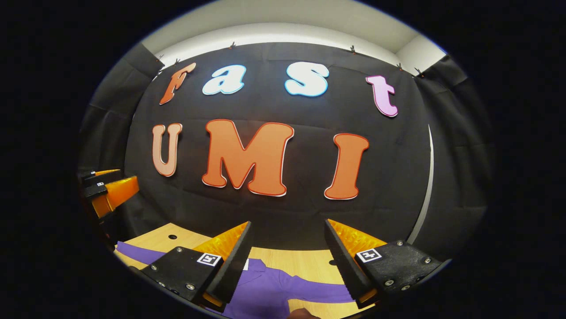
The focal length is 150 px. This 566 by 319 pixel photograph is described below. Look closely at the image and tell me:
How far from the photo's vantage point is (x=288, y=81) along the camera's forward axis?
0.491 metres

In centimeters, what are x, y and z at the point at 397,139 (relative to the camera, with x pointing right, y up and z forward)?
(54.7, 13.2, 51.0)

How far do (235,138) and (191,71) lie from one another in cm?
56.1

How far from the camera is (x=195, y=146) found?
50.7cm

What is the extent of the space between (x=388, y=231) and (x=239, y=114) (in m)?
1.023

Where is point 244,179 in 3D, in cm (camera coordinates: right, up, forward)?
(-14.7, -6.7, 51.9)

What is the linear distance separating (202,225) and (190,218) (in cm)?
7.5

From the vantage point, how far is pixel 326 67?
1.585 feet

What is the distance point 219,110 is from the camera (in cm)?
49.5

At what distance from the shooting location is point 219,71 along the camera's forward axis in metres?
0.492

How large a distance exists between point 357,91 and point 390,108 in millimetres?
198

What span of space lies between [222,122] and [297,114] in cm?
29.0

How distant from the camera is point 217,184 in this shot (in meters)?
0.526

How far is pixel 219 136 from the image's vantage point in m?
0.496

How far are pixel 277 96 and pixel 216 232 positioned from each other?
2.546ft

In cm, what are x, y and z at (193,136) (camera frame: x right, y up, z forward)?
(-37.9, 13.1, 50.2)

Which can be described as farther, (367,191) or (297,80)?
(367,191)

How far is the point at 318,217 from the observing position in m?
0.561

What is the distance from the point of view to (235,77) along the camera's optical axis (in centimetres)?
49.1
